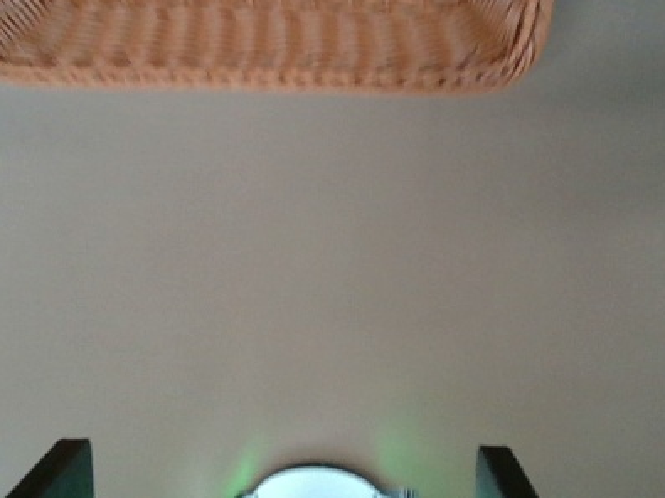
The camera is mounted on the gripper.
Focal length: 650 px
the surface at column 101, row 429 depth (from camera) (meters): 0.66
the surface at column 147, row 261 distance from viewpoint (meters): 0.54
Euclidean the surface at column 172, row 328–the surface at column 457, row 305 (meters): 0.25
